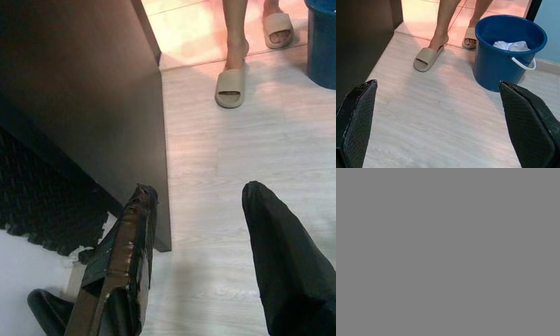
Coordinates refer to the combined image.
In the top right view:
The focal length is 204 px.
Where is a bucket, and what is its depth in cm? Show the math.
Position in the image: (508, 51)
Edge pixels: (476, 51), (534, 56)
Apparent size = √((534 − 476)² + (56 − 51)²) = 58 px
True size ≈ 22.4 cm
Depth = focal length × true size / apparent size = 204 × 22.4 / 58 = 78.8 cm
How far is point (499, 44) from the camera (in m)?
0.953
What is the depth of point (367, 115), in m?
0.094
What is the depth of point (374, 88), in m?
0.107
